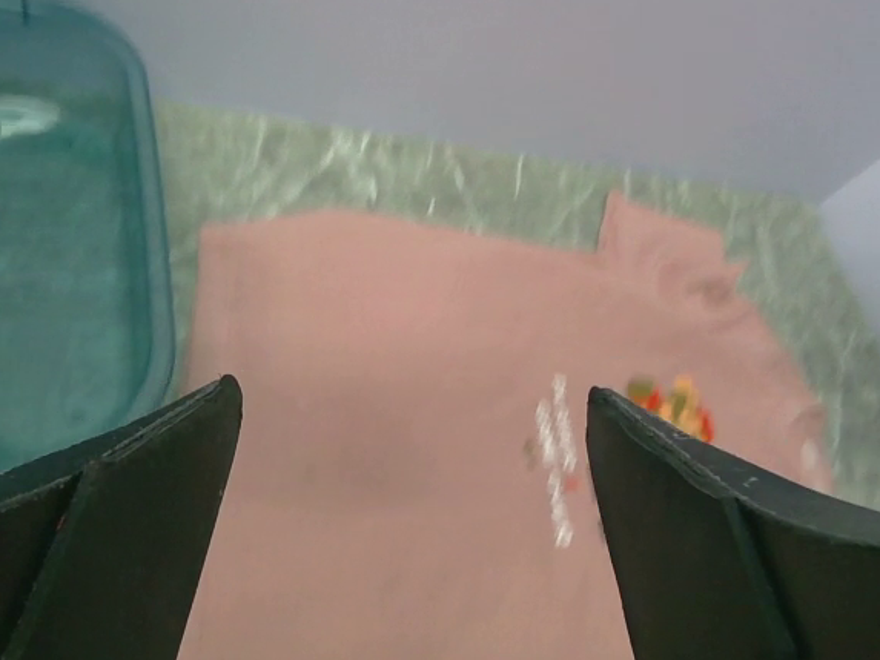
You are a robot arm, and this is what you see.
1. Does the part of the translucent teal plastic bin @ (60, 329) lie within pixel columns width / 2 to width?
no
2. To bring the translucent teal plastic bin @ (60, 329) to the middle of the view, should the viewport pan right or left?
left
